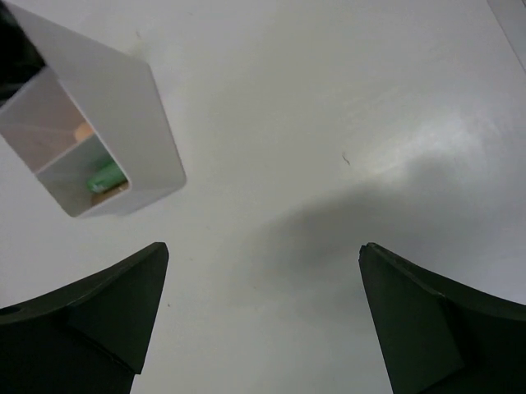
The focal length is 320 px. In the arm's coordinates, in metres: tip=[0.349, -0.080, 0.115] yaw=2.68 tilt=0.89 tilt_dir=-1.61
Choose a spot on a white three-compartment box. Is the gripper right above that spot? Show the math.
White three-compartment box: pixel (92, 84)
Going straight down, the gripper lands at: (337, 217)
Offset right in the image ≈ -0.183 m
Offset up in the image ≈ 0.111 m
Image right, in the arm's axes = (cos(yaw), sin(yaw)) = (cos(2.68), sin(2.68)) = (-0.895, 0.445)
Image up, in the arm's axes = (-sin(yaw), cos(yaw)) = (-0.445, -0.895)
Move = offset right × image right + offset up × image up = -0.183 × (-0.895, 0.445) + 0.111 × (-0.445, -0.895) = (0.114, -0.181) m
New position = tip + move = (0.349, -0.080) + (0.114, -0.181) = (0.463, -0.261) m
Length of the move = √(0.114² + (-0.181)²) = 0.214 m
Lined up (within 0.02 m)? 0.214 ≥ 0.02, so no
